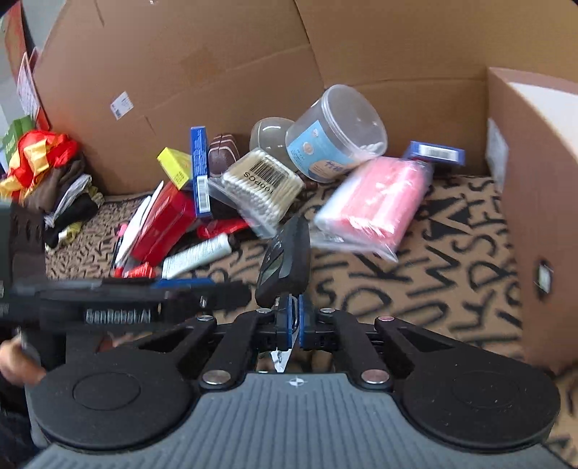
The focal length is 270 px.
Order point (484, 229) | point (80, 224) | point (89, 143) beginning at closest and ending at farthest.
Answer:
point (484, 229) → point (89, 143) → point (80, 224)

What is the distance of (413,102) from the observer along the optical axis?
10.53 inches

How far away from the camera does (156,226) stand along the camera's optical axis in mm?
300

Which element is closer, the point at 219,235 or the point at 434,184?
the point at 434,184

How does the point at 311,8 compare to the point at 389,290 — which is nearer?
the point at 389,290

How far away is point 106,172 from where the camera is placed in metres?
0.603

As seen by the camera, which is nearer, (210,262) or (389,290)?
(389,290)

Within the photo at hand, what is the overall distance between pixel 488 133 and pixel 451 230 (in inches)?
5.60

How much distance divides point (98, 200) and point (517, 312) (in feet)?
3.036

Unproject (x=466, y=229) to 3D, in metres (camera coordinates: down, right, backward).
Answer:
(-0.005, 0.155, -0.214)

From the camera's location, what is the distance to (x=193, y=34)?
0.285 m

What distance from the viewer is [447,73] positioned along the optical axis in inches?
8.82

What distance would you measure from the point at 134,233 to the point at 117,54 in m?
0.344

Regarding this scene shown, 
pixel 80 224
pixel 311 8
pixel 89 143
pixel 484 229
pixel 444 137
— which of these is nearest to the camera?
pixel 484 229

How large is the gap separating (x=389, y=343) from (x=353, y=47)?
0.303 meters

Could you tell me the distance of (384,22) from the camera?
0.213 meters

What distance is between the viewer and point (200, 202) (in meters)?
0.286

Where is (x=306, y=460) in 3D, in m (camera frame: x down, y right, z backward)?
(0.037, 0.001, -0.032)

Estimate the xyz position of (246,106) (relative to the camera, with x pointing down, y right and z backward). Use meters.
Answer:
(-0.183, -0.073, -0.351)

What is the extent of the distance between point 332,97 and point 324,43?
0.271 feet

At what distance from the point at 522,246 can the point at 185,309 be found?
0.748ft

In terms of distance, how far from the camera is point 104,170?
600mm

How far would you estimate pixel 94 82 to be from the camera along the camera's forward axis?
1.262 feet
